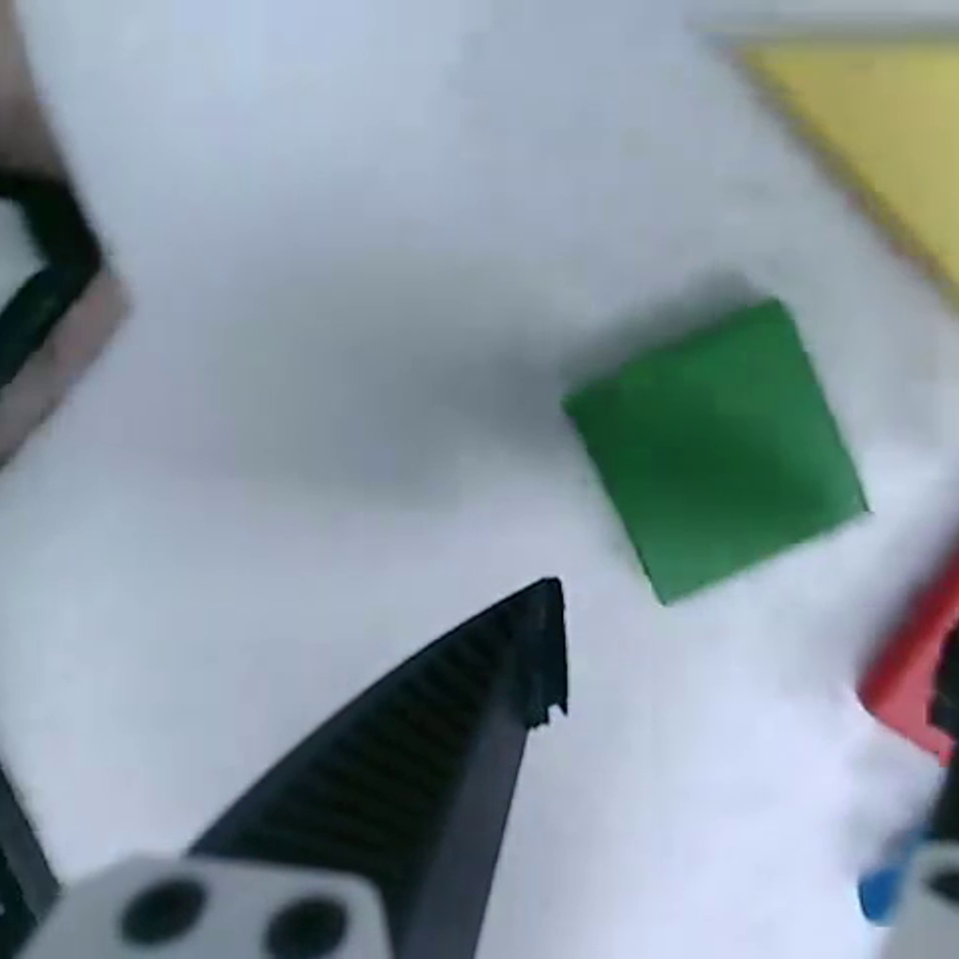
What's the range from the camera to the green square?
13.4 cm

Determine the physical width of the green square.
3.5 cm

